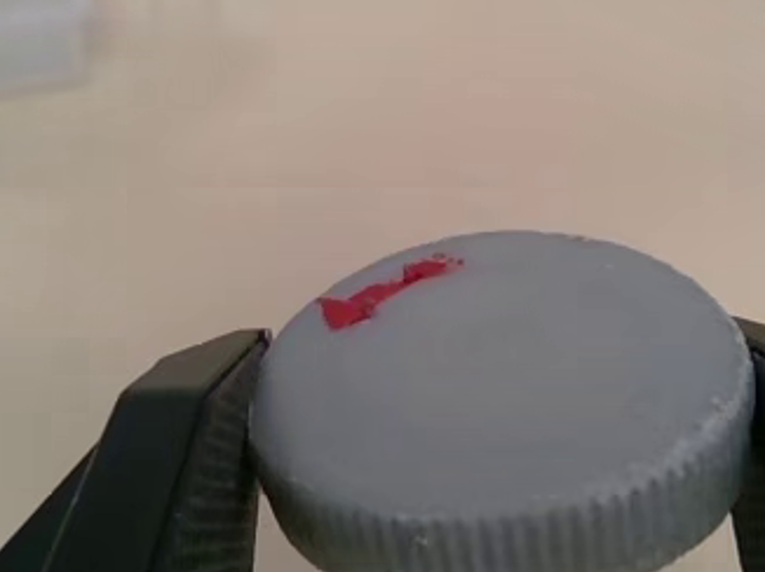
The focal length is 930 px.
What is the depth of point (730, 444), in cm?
7.9
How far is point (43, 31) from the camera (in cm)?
22.4
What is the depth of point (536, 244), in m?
0.11
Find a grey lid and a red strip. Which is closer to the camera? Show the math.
Grey lid: pixel (512, 427), depth ~ 8.0 cm
Red strip: pixel (341, 312), depth ~ 10.0 cm
Compare the depths: 8.0 < 10.0
Closer to the camera: grey lid
